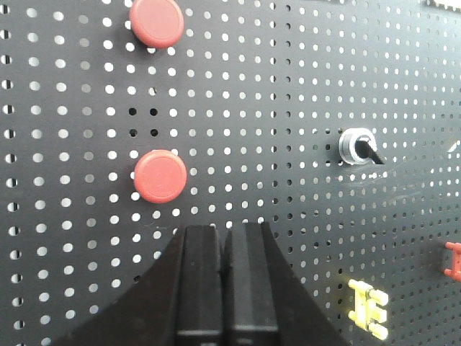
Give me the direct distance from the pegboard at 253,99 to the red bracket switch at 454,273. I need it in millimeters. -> 335 mm
